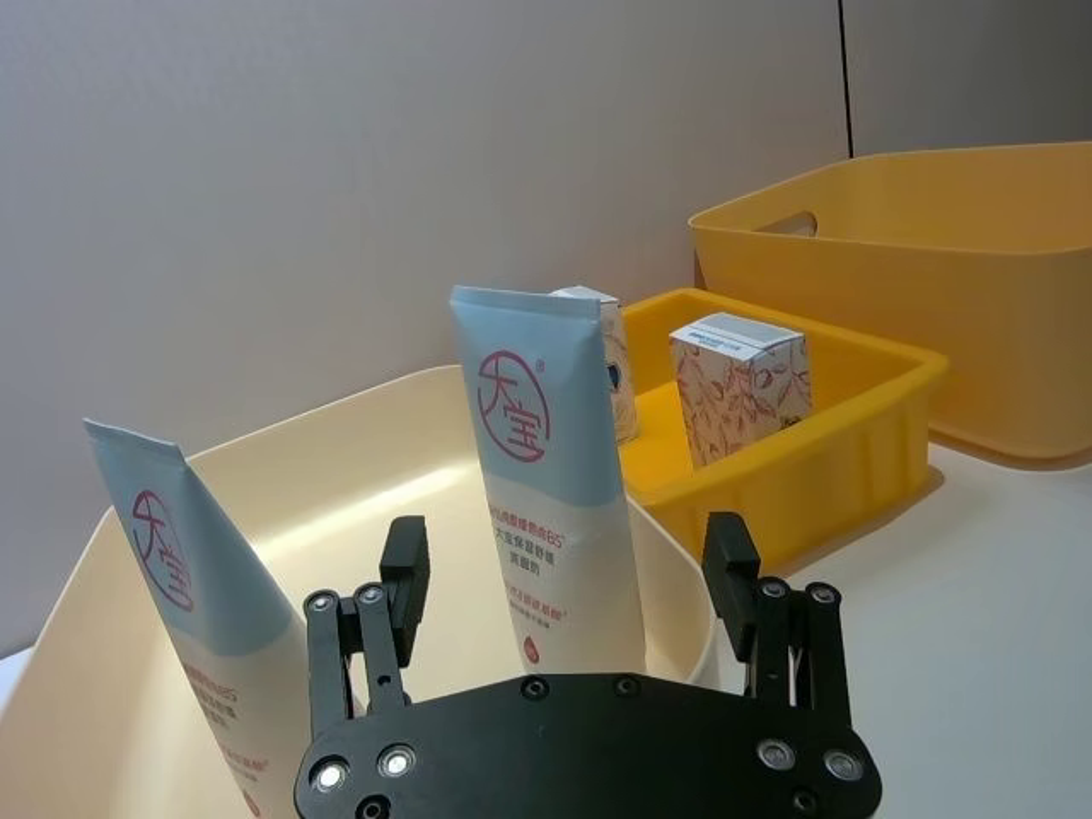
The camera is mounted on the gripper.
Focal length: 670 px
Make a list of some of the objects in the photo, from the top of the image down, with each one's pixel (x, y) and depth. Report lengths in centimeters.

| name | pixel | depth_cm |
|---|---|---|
| yellow plastic bin | [981, 258] | 31.0 |
| small patterned box | [615, 340] | 43.8 |
| small patterned box | [741, 381] | 31.2 |
| yellow plastic bin | [862, 453] | 31.7 |
| blue and white tube | [239, 644] | 19.3 |
| cream plastic bin | [103, 719] | 30.3 |

